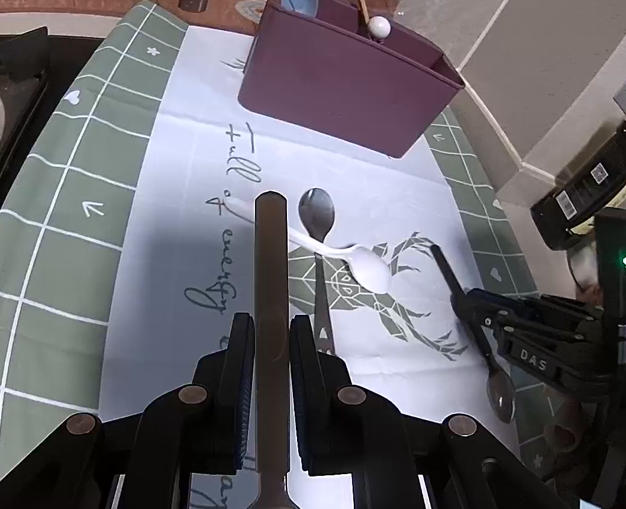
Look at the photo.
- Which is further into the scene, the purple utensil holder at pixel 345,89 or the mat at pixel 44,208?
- the purple utensil holder
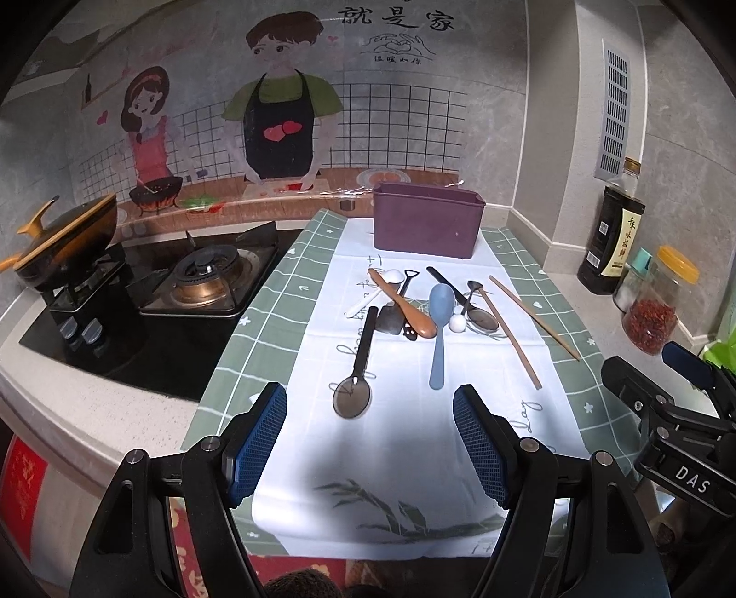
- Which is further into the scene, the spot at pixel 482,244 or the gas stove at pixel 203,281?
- the spot at pixel 482,244
